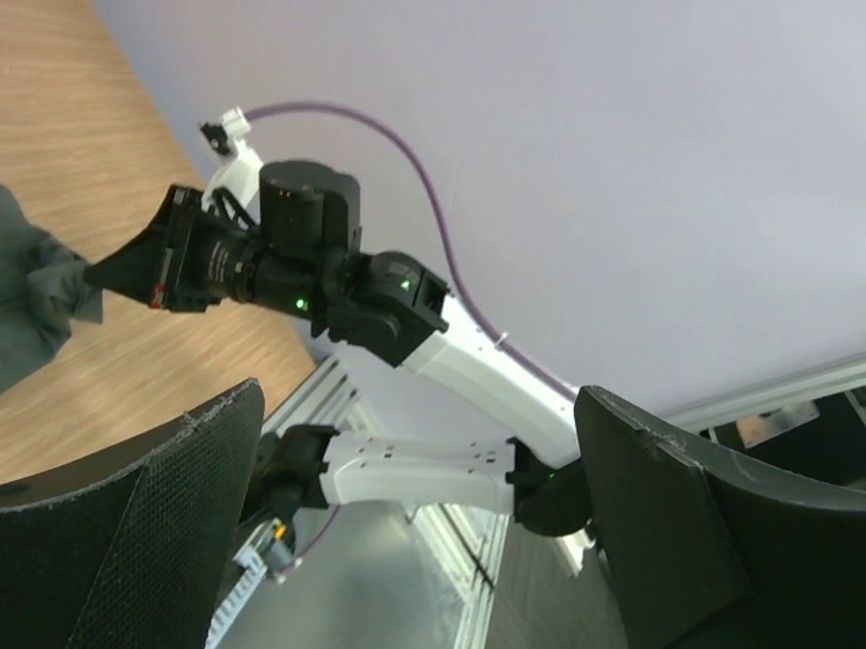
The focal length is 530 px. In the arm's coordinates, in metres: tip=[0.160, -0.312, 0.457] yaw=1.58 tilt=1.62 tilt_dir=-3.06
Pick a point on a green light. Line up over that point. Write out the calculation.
Green light: pixel (299, 303)
Where the gripper would land: left of the image
Error right in the image ≈ 0.080 m
Error up in the image ≈ 0.208 m
Image right, in the arm's axes = (cos(yaw), sin(yaw)) = (cos(1.58), sin(1.58)) = (-0.009, 1.000)
Image up, in the arm's axes = (-sin(yaw), cos(yaw)) = (-1.000, -0.009)
Move = error right × image right + error up × image up = 0.080 × (-0.009, 1.000) + 0.208 × (-1.000, -0.009) = (-0.209, 0.078) m
Goal = tip + move = (0.160, -0.312) + (-0.209, 0.078) = (-0.049, -0.234) m
Length of the move = √((-0.209)² + 0.078²) = 0.223 m
Lined up before the move (within 0.02 m)? 0.223 ≥ 0.02, so no
